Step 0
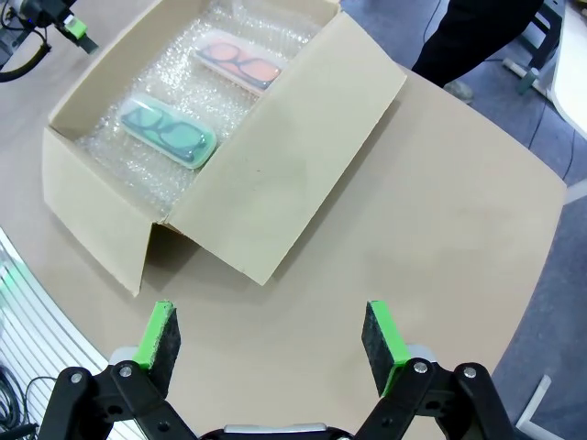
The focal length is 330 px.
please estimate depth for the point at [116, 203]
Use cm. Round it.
32 centimeters
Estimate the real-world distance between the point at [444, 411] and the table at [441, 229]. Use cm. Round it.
35 centimeters
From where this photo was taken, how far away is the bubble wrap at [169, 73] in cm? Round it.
46 centimeters
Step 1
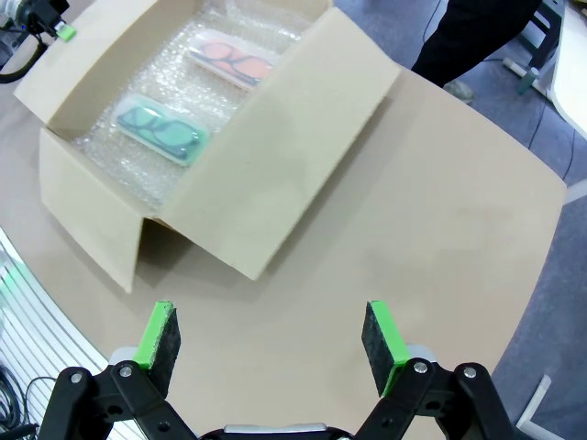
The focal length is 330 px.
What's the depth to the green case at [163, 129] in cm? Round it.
42 centimeters
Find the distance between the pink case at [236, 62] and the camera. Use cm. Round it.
43 centimeters
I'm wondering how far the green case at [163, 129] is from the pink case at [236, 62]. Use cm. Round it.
14 centimeters
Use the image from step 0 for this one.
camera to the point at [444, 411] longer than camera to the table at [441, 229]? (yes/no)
no
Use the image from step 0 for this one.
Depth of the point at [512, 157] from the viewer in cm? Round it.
42 centimeters
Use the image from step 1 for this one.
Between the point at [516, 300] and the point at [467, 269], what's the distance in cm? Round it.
9 centimeters
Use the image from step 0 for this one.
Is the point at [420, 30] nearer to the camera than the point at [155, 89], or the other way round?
the point at [155, 89]
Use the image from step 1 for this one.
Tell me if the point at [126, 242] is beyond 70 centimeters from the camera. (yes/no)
no
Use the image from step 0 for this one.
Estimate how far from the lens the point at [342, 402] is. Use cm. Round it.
36 centimeters
